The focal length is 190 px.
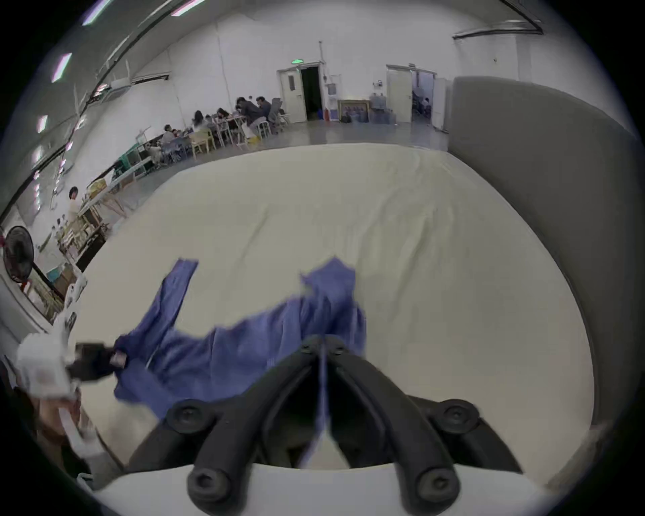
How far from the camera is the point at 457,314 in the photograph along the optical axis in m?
0.26

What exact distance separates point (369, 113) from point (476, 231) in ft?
20.63

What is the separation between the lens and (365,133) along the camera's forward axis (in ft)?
12.57

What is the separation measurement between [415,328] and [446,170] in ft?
2.51

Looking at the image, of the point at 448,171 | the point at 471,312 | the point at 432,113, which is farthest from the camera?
the point at 432,113

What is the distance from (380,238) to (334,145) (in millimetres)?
825

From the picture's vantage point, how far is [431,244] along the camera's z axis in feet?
1.23

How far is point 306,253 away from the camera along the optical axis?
0.39 metres

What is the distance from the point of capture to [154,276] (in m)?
0.38

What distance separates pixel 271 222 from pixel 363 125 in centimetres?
575.4

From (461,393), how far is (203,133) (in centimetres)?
592.3

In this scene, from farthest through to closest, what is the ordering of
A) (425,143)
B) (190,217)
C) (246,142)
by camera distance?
(246,142) → (425,143) → (190,217)

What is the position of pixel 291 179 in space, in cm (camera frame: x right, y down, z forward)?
(-11.2, -29.0, 65.7)

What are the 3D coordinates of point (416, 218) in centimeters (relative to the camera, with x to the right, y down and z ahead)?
(23.8, -10.0, 43.8)

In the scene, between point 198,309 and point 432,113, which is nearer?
point 198,309

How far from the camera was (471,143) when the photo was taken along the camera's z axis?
2.140 ft

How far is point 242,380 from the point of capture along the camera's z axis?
215 millimetres

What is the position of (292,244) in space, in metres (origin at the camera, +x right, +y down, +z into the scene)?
(-0.065, -0.031, 0.408)

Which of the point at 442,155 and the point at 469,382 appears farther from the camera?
the point at 442,155

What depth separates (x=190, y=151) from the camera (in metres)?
4.34

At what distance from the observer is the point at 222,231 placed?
1.550ft

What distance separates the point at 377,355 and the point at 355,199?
1.346ft
